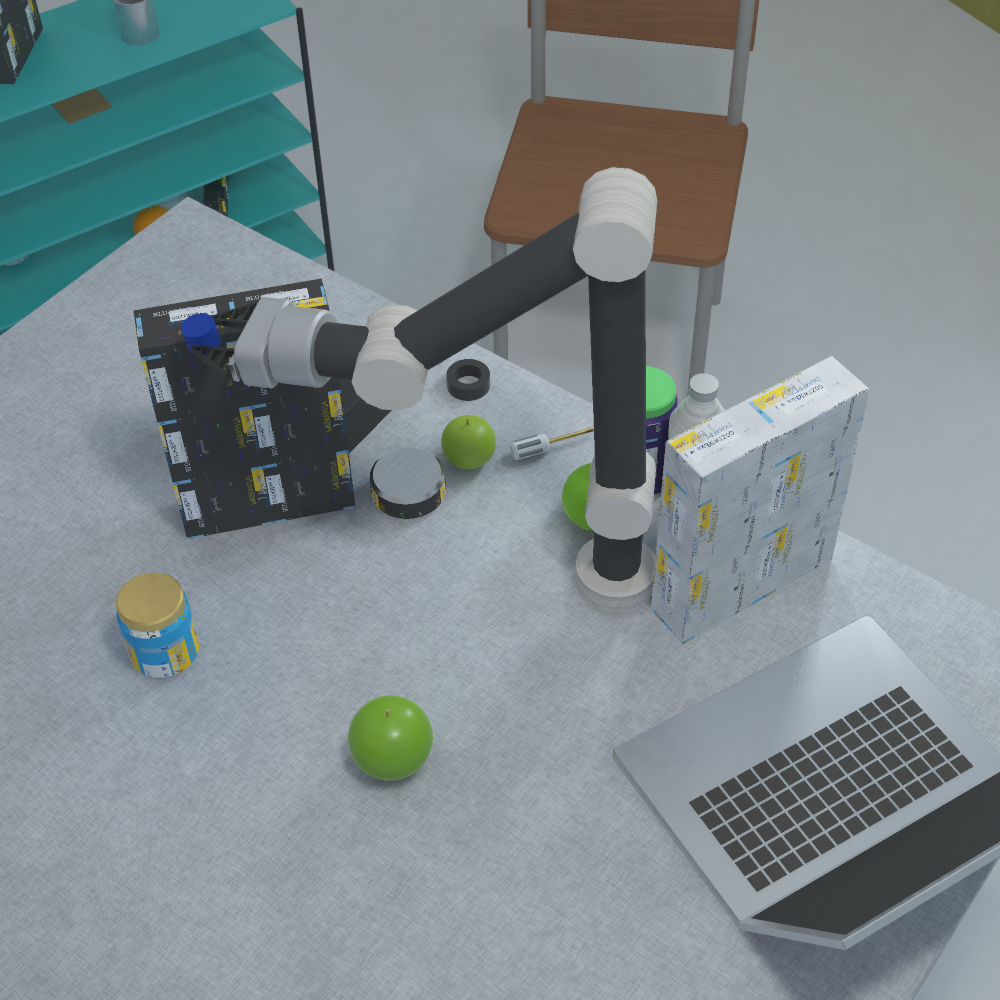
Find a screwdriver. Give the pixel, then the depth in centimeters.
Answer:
(538, 444), 188.7 centimeters

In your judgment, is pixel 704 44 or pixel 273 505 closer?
pixel 273 505

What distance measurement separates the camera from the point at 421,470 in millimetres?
1844

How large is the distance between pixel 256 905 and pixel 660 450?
65.2 centimetres

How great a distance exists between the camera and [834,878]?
1497mm

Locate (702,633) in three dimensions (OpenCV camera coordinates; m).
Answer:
(0.215, 0.142, 1.731)

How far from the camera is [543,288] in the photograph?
1421 mm

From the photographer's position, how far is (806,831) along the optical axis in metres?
1.563

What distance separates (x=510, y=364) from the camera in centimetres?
200.3

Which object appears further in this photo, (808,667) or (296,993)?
(808,667)

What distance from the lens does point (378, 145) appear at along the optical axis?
150.54 inches

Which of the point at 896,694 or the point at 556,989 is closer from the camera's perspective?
the point at 556,989

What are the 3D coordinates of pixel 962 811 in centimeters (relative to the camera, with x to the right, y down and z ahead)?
(43.0, 29.0, 151.8)

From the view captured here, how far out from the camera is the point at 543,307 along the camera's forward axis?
3451mm

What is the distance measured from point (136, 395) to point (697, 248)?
1231mm

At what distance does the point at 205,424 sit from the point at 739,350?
6.077ft

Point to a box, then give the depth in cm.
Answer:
[242,428], 171.9 cm

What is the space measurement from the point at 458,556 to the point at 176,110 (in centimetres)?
150.4

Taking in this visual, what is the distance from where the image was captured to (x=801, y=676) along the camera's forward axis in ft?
5.514
